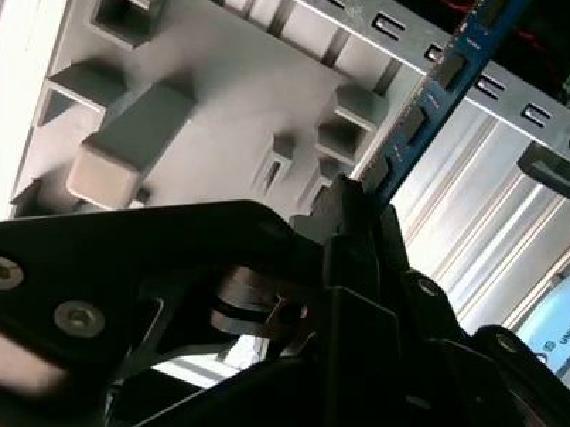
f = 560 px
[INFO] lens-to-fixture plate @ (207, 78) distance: 37.7 cm
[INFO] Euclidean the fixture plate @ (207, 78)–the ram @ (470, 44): 25.2 cm
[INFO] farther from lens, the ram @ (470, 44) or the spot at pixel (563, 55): the spot at pixel (563, 55)
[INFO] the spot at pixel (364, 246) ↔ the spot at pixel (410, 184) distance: 28.9 cm
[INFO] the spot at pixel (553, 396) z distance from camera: 10.5 cm
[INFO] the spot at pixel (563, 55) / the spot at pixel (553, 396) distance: 15.9 cm
